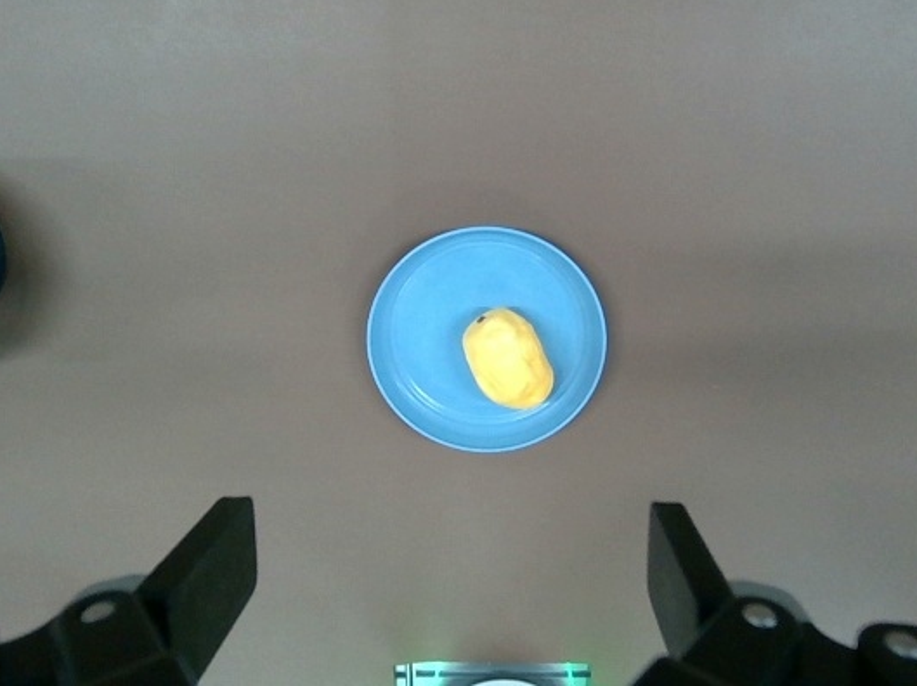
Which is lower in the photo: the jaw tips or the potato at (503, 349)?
In the photo, the jaw tips appear lower than the potato at (503, 349).
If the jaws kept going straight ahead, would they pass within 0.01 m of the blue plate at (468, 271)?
no
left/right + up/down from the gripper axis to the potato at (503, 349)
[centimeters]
It's 1.6 cm to the right and 4.2 cm down.
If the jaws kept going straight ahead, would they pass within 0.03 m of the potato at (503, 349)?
no
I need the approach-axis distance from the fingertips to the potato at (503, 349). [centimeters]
Close to 36.3 cm.
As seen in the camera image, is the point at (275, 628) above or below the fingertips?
The point at (275, 628) appears below the fingertips in the camera image.
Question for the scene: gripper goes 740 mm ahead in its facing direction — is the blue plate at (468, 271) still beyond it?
no
